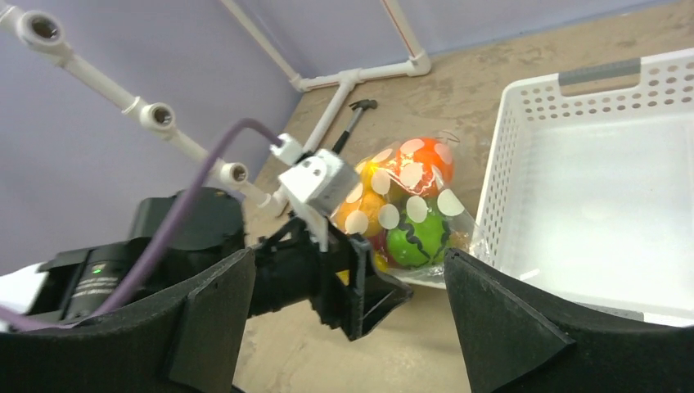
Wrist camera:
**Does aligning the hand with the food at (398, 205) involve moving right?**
Yes

